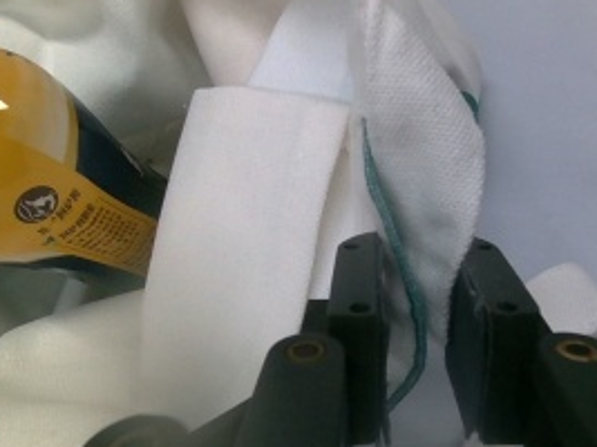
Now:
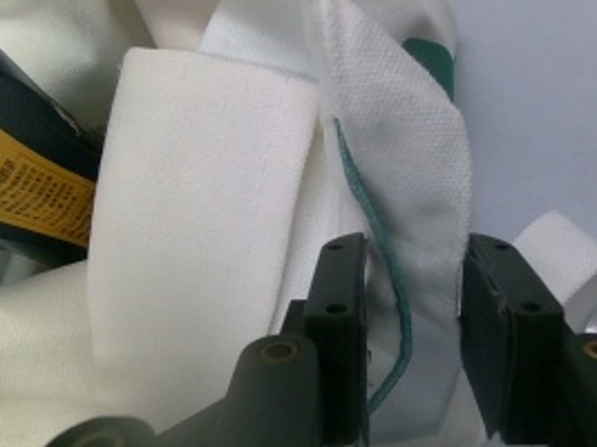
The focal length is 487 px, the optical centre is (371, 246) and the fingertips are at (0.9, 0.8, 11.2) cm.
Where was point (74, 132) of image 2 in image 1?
[139, 174]
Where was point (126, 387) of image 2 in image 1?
[165, 394]
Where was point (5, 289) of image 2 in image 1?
[70, 312]
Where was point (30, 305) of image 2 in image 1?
[90, 325]
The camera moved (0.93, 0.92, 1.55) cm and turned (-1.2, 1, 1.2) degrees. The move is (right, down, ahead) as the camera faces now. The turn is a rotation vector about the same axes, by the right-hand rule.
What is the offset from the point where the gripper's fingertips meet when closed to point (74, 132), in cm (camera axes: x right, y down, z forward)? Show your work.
Match in image 1: (139, 174)
Lens distortion: small
Without the rotation = (139, 174) rotated by (1.2, -1, -1.2) degrees = (126, 168)
Parallax in x = 126 - 74 = 52 px
Pixels from centre = 126 - 371 = -245 px
Depth = (focal length × move right - pixels from centre × move ahead) / parallax = (487 × 0.93 - (-245) × 1.55) / 52 = (452.91 - (-379.75)) / 52 = 832.66 / 52 = 16.0 cm
Right of the camera = (x - centre x) × depth / focal length = (74 - 371) × 16.0 / 487 = -9.8 cm
Down from the camera = (y - centre y) × depth / focal length = (132 - 246) × 16.0 / 487 = -3.7 cm
From the fingertips = (right, down, depth) - fingertips = (-9.8, -3.7, 16.0) - (0.9, 0.8, 11.2) = (-10.7, -4.5, 4.8) cm
Would the fingertips close on that exact spot? no
